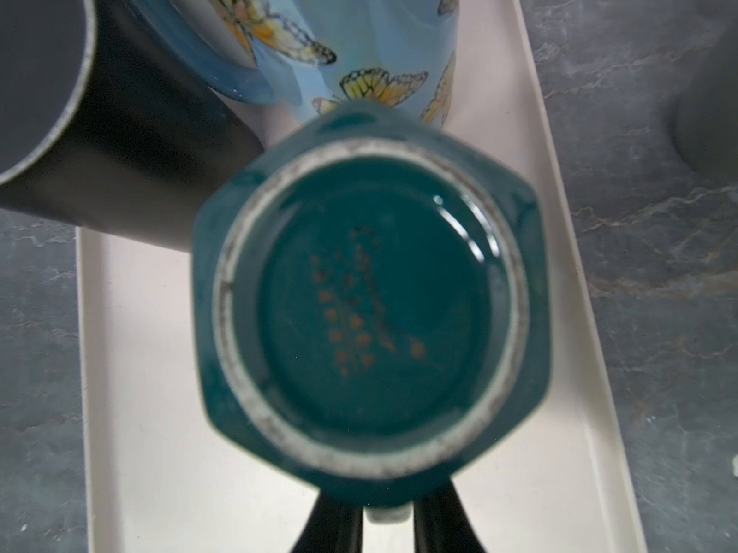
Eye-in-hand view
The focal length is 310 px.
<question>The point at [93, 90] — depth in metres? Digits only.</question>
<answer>0.09</answer>
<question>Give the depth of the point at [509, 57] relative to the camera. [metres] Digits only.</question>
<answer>0.16</answer>
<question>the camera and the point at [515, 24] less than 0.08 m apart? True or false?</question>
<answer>False.</answer>
